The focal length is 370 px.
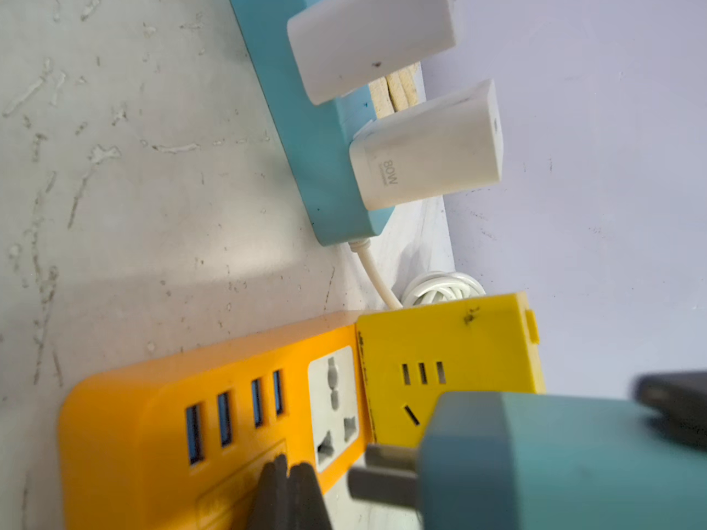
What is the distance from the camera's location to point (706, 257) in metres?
0.478

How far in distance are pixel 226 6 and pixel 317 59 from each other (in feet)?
0.182

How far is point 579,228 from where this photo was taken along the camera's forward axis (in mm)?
510

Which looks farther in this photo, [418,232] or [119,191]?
[418,232]

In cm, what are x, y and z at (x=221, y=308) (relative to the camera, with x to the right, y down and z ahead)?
(-4.8, 1.5, 12.8)

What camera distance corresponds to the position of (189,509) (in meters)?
0.072

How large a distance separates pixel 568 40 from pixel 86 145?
51.8 centimetres

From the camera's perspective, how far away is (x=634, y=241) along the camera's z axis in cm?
49.5

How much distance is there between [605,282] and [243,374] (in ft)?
1.779

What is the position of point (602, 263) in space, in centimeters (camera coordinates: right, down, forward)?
(29.8, 0.0, 51.3)

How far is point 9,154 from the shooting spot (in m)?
0.073

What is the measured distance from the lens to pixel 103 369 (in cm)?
8.7

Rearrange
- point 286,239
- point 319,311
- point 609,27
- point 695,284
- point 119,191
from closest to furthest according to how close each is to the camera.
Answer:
1. point 119,191
2. point 286,239
3. point 319,311
4. point 609,27
5. point 695,284

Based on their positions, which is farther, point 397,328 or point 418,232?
point 418,232

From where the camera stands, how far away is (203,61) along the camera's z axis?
13.3 cm

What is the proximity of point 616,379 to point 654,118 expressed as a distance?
30.3 centimetres

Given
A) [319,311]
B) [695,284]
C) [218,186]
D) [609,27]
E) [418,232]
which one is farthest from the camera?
[695,284]

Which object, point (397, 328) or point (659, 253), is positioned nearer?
point (397, 328)

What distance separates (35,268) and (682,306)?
61.8cm

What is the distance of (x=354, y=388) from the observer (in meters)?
0.146

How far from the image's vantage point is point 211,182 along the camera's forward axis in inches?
5.13

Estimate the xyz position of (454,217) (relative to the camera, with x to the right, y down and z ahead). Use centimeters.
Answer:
(13.7, -6.2, 55.7)

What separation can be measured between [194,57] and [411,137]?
0.088 meters
